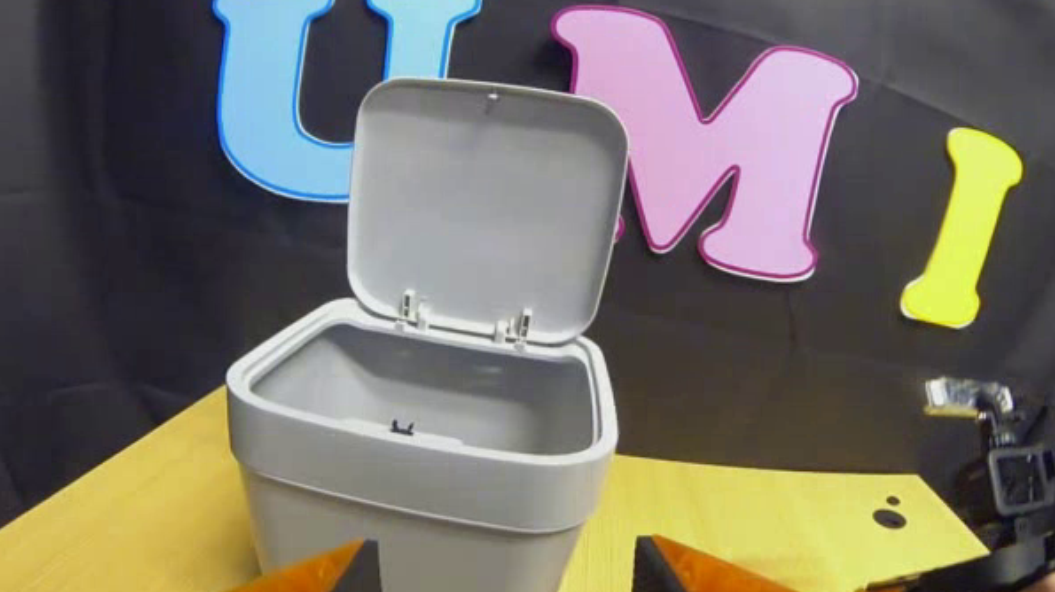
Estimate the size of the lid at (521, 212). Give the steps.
Real size ≈ 20.0 cm
Endpoints: (349, 189), (616, 226)
Apparent size = √((616 − 349)² + (226 − 189)²) = 270 px
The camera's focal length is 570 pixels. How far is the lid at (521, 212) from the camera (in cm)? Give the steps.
Distance from the camera = focal length × real size ÷ apparent size = 570 × 20.0 ÷ 270 = 42.2 cm
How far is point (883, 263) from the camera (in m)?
0.609
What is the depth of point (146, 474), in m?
0.540
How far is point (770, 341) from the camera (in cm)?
66.7
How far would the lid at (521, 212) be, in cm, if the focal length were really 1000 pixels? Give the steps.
Distance from the camera = focal length × real size ÷ apparent size = 1000 × 20.0 ÷ 270 = 74.1 cm
